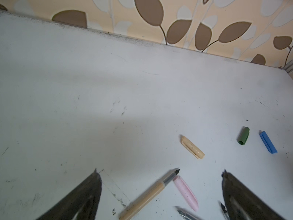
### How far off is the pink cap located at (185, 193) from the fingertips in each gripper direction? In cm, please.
Right: 4.4 cm / down: 13.8 cm / forward: 7.4 cm

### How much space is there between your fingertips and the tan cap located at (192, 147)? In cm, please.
18.7 cm

